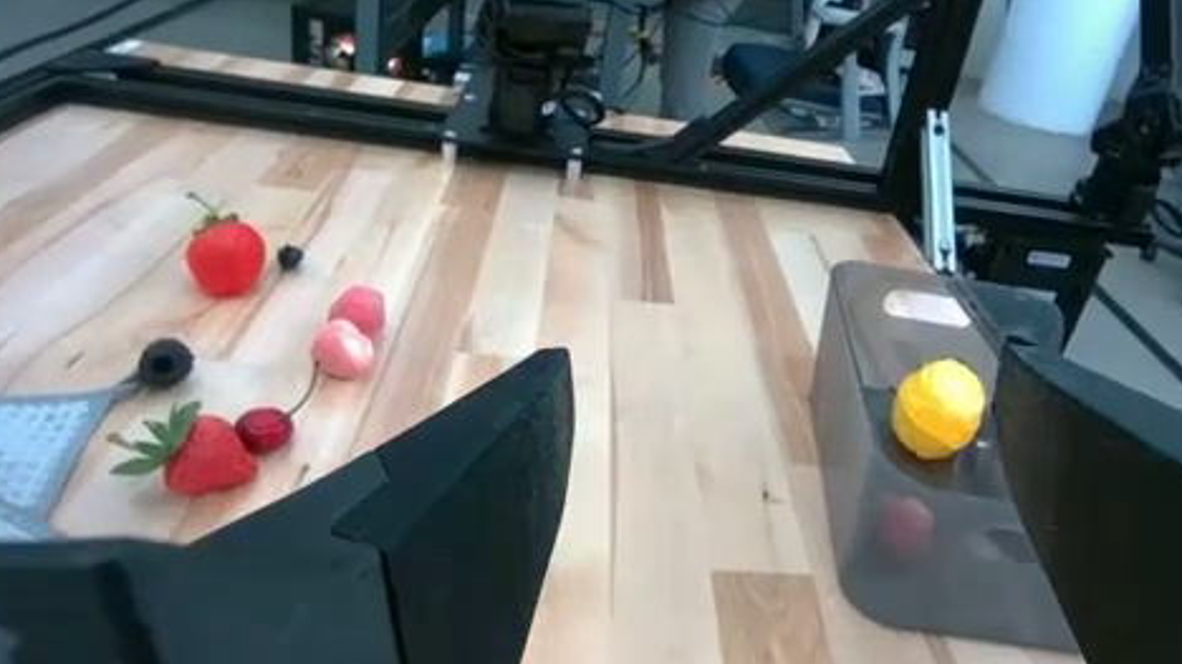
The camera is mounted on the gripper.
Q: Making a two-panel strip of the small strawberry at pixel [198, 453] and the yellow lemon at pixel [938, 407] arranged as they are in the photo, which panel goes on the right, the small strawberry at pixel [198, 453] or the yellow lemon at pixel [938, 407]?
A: The yellow lemon
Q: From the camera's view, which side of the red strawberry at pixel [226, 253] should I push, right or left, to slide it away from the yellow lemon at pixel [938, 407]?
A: Right
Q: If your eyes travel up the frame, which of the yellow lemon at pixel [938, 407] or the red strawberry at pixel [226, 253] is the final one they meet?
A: The red strawberry
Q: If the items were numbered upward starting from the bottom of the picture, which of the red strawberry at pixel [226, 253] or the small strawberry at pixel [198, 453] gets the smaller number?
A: The small strawberry
